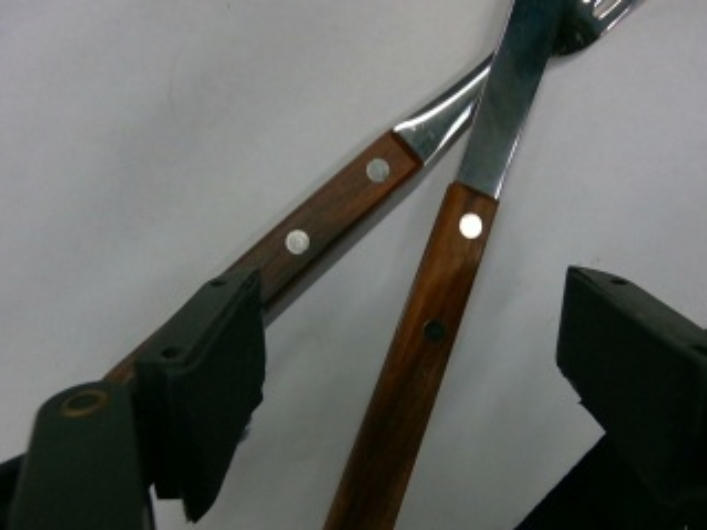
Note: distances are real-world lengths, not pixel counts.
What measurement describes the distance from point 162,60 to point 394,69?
62 mm

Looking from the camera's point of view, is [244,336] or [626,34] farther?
[626,34]

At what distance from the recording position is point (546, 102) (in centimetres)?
12.9

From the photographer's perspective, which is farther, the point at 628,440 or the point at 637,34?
the point at 637,34

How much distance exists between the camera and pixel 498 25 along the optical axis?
0.13m

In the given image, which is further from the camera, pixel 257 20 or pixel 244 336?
pixel 257 20

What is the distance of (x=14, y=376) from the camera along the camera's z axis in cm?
12.7

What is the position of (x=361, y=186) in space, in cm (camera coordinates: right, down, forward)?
(0.2, -2.0, 12.0)

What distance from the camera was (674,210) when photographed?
0.13 m

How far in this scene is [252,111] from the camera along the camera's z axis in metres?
0.13

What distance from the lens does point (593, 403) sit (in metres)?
0.09

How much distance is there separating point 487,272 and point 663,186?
5.5 cm

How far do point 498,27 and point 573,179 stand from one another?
47mm

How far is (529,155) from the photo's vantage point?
129 mm

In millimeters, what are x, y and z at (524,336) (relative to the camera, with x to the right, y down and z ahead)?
(46, 19, 127)

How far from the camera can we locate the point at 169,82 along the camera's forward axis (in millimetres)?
130

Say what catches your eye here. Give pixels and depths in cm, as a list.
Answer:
- knife (427,321): 11.9 cm
- fork (321,221): 12.0 cm

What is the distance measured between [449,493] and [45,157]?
0.14 metres
